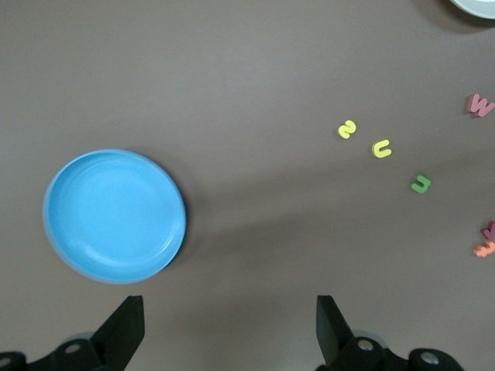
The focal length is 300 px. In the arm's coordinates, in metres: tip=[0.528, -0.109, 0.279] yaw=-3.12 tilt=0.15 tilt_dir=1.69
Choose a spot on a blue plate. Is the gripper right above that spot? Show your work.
Blue plate: at (114, 210)
Where the gripper would land: (239, 186)
Offset right in the picture: about -0.186 m
Offset up in the picture: about -0.030 m
Picture right, in the arm's axes = (cos(yaw), sin(yaw)) = (cos(-3.12), sin(-3.12)) = (-1.000, -0.022)
Picture up, in the arm's axes = (-sin(yaw), cos(yaw)) = (0.022, -1.000)
Move = offset right * picture right + offset up * picture up = -0.186 * (-1.000, -0.022) + (-0.030) * (0.022, -1.000) = (0.185, 0.034) m
Target = tip + move = (0.528, -0.109) + (0.185, 0.034) = (0.713, -0.075) m
Length of the move = sqrt(0.185^2 + 0.034^2) = 0.188 m
Lined up (within 0.02 m)? 0.188 >= 0.02, so no
